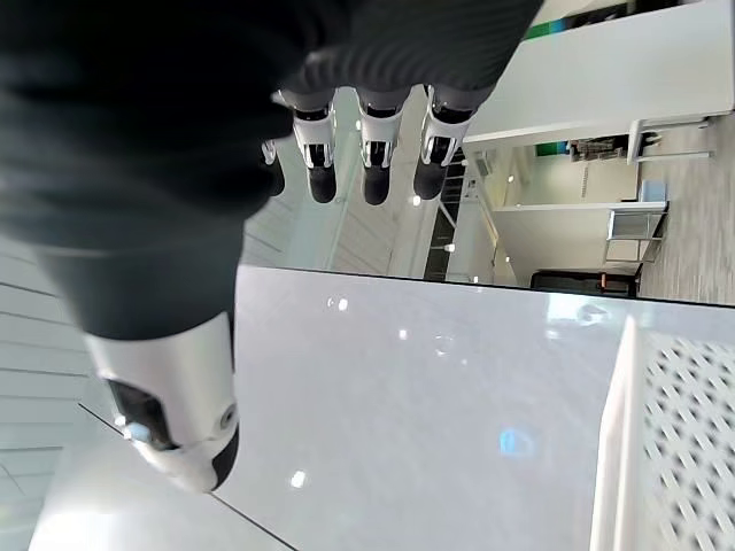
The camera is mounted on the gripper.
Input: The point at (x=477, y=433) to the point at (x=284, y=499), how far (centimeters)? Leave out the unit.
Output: 46.9
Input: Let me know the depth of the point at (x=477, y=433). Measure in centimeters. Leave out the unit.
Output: 68.7
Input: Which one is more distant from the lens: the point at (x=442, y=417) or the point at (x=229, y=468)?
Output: point at (x=442, y=417)
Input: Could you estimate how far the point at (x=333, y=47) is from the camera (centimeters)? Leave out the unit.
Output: 7.2
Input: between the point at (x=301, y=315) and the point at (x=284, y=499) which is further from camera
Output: point at (x=301, y=315)
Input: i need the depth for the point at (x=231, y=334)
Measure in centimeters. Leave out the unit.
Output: 7.2
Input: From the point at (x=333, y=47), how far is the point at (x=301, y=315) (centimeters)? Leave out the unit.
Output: 96.6
